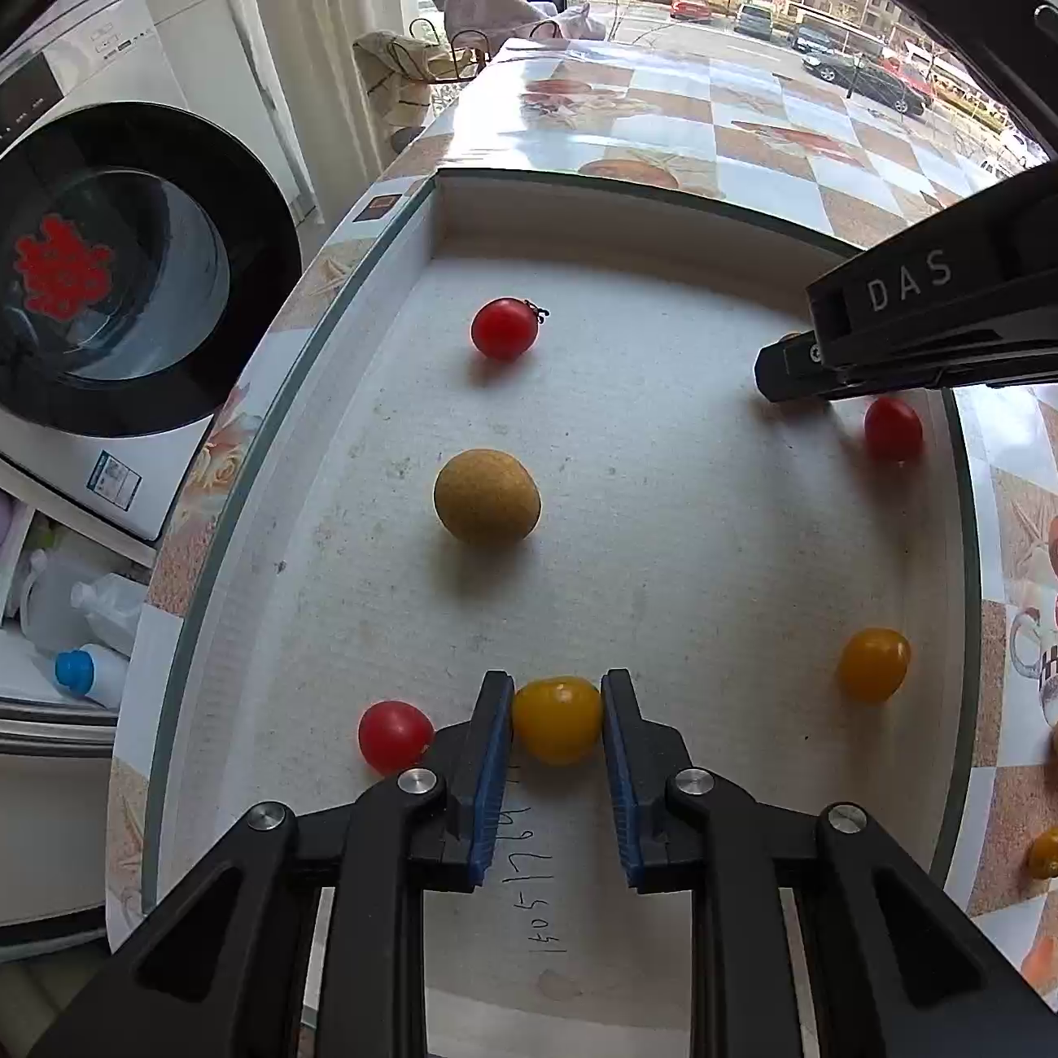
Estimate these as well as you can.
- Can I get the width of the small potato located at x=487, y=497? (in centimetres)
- Around 2.7 centimeters
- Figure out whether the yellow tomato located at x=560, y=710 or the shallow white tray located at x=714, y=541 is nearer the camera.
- The yellow tomato
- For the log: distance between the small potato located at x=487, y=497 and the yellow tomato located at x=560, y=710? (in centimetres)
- Around 5.4 centimeters
